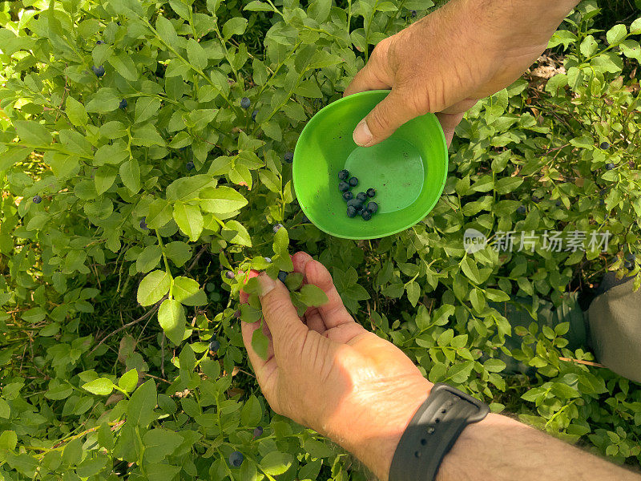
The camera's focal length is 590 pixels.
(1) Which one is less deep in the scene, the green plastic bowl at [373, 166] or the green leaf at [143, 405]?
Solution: green leaf
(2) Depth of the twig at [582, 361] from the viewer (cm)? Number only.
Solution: 52.4
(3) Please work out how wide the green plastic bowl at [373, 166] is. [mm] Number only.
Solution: 119
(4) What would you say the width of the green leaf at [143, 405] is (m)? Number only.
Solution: 0.015
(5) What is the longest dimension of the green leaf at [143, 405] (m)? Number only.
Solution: 0.026
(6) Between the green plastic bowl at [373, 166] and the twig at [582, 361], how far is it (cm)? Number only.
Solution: 25.7
